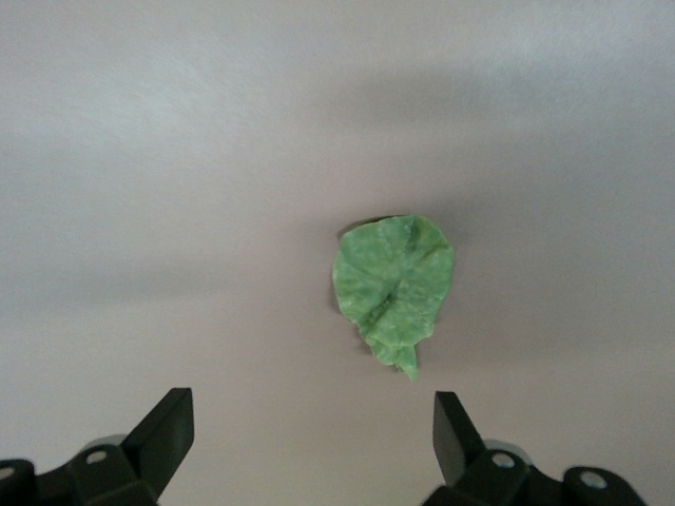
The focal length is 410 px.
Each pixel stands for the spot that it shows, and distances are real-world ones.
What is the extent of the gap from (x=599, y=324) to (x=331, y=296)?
0.25 metres

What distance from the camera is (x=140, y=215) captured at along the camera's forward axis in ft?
1.06

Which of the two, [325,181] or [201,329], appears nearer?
[325,181]

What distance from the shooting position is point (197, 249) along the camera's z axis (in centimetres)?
33.5

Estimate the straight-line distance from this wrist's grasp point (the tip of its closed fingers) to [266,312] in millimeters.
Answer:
202

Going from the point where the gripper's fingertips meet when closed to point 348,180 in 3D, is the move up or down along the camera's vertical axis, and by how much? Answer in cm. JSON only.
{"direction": "up", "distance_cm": 12.3}

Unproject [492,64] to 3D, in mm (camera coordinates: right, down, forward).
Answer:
(111, -141, 297)

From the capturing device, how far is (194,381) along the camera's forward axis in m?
0.38

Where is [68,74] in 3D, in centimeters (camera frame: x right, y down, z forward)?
(-19.3, -12.9, 28.6)

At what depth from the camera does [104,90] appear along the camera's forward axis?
290mm

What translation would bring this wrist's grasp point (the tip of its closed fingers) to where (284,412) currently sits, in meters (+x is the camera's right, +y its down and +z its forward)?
(-0.045, 0.089, 0.233)

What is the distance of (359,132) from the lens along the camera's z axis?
12.16 inches

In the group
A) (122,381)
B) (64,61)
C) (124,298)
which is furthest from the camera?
(122,381)

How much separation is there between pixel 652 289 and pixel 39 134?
1.721 feet

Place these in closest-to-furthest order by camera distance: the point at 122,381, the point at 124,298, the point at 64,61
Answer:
the point at 64,61 → the point at 124,298 → the point at 122,381

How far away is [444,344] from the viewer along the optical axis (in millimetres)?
379

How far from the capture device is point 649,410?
16.48 inches

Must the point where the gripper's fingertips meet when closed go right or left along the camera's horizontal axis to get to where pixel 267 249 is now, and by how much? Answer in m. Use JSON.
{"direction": "left", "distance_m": 0.050}

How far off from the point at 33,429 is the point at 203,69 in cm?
37.4

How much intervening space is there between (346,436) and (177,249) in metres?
0.25

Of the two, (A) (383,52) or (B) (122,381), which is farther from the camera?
(B) (122,381)

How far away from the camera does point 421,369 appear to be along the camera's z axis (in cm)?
38.8

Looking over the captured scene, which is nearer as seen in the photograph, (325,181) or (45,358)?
(325,181)

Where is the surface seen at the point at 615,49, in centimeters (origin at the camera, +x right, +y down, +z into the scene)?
(20.1, -15.3, 29.7)

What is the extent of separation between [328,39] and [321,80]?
0.03 metres

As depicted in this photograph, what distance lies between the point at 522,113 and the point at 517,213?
0.08 meters

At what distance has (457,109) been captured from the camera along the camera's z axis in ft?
1.00
